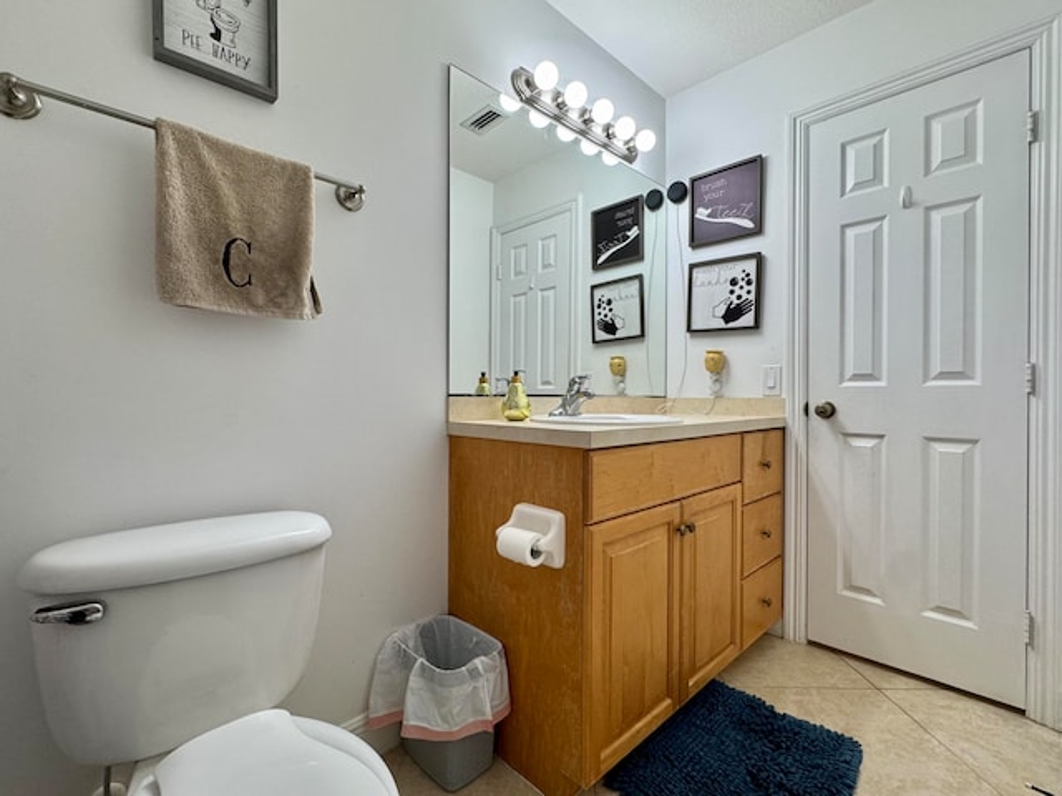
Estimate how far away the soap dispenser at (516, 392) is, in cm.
161.6
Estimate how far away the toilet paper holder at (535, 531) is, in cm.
118.6
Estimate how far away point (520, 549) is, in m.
1.160
